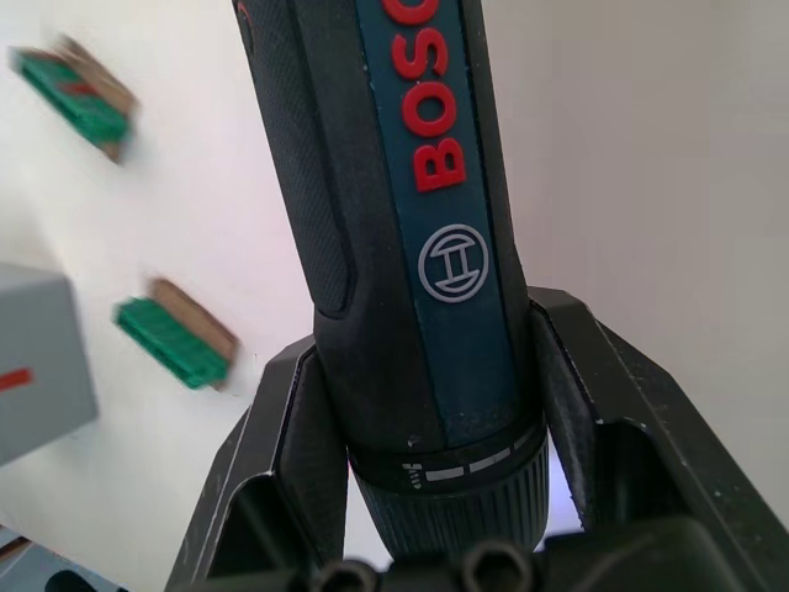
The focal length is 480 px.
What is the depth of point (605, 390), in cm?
6.2
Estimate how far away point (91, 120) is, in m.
0.155
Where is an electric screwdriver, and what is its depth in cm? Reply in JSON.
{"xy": [374, 89], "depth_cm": 6.1}
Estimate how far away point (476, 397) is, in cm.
7.3
